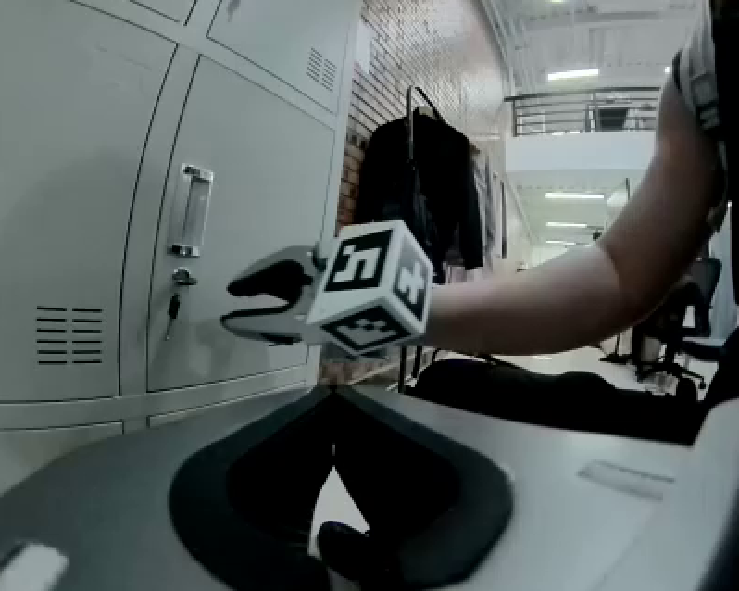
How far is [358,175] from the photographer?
1215mm

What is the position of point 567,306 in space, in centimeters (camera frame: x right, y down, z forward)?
(20.0, 1.6, 25.5)

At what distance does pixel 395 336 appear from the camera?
194mm

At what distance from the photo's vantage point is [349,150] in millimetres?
1149

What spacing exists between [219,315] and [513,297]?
1.193ft

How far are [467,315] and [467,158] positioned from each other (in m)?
0.909

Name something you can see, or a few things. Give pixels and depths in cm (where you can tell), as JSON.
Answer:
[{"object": "dark coat", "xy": [430, 186], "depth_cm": 100.1}, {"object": "handle", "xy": [191, 210]}]

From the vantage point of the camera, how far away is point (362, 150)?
122.0 centimetres

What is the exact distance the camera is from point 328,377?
4.168 feet

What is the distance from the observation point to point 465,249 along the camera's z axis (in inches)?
41.67

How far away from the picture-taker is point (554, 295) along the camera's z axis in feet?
0.855

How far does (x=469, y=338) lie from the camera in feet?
0.960

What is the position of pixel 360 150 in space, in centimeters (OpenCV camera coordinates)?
(-3.7, -68.4, 121.3)
